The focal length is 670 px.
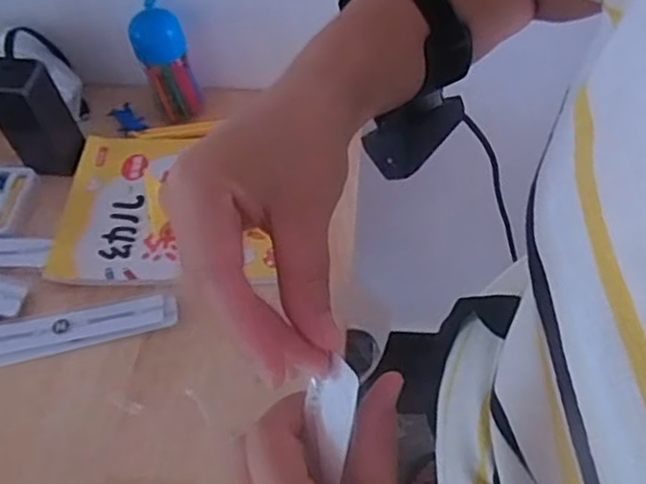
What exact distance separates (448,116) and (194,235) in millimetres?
219

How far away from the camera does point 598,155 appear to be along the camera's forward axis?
236 mm

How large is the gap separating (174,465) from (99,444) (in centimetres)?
6.9

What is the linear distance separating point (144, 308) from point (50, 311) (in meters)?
0.092

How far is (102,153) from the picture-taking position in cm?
75.2

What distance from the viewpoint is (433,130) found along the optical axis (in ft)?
1.292

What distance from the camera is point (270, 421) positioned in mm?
268

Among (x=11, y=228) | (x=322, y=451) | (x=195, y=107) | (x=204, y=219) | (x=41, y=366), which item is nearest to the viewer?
(x=204, y=219)

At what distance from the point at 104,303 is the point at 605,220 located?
543 millimetres

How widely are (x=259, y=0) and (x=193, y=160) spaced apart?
0.621m

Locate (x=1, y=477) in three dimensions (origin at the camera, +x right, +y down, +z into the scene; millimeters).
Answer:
(-263, 193, 582)

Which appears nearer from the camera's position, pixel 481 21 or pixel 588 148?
pixel 588 148

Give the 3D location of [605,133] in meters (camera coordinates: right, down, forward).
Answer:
(0.104, -0.040, 0.236)

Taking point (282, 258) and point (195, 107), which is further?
point (195, 107)

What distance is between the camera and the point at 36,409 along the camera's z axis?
0.617 meters

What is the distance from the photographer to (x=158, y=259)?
2.231ft

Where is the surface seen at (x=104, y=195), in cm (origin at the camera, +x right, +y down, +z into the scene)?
(-22.9, -5.0, 72.6)

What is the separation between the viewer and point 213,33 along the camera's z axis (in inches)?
32.73

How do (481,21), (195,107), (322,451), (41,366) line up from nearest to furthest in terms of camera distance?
1. (322,451)
2. (481,21)
3. (41,366)
4. (195,107)

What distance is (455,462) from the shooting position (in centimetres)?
41.3

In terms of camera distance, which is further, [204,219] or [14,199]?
[14,199]

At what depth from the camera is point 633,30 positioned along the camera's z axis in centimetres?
24.1

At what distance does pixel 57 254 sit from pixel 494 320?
45.2 cm
